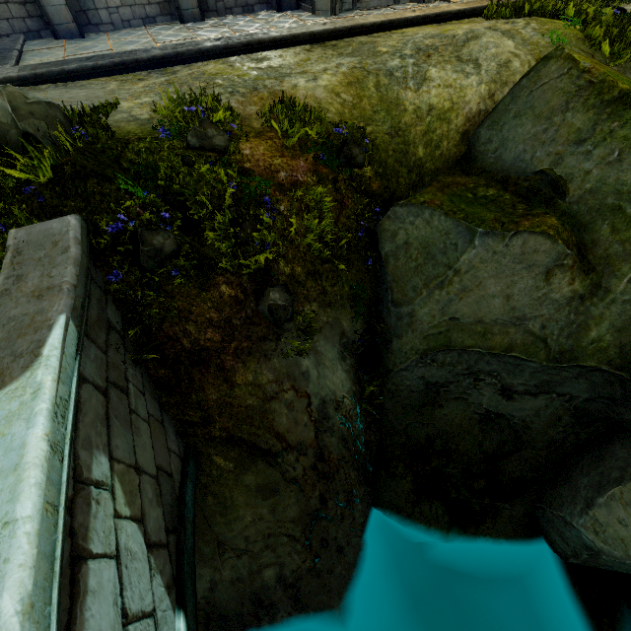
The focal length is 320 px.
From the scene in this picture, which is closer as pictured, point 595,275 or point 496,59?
point 595,275

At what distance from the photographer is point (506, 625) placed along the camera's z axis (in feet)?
27.9

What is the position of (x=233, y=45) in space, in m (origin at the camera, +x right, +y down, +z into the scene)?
(-2.04, -6.68, 7.82)

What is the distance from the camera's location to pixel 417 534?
28.1 ft

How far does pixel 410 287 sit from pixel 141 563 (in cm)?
572

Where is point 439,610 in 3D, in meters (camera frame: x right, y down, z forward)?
(3.54, 8.45, 9.03)

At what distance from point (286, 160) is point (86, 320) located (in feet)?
14.6

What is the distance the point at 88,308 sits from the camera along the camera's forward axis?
3.43 m

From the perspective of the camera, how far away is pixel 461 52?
7387 millimetres

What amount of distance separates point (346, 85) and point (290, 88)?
1.29m

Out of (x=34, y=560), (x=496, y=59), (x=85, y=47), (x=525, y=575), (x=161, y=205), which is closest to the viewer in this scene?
(x=34, y=560)

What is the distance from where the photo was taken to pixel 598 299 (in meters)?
5.26

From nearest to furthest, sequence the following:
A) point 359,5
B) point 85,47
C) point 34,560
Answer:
1. point 34,560
2. point 85,47
3. point 359,5

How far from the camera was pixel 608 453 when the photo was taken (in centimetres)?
616

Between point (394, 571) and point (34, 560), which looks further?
point (394, 571)

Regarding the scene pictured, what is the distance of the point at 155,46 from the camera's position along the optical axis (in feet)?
25.2

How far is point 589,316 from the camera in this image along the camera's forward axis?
17.6 feet

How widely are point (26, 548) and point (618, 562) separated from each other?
944cm

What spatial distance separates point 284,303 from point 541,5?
994cm

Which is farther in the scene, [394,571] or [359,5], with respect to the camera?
[359,5]

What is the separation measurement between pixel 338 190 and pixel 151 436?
5.33m

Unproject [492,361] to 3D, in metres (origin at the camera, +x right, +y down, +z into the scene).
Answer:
(3.68, 0.95, 6.55)

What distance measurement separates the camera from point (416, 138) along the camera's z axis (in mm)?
7113
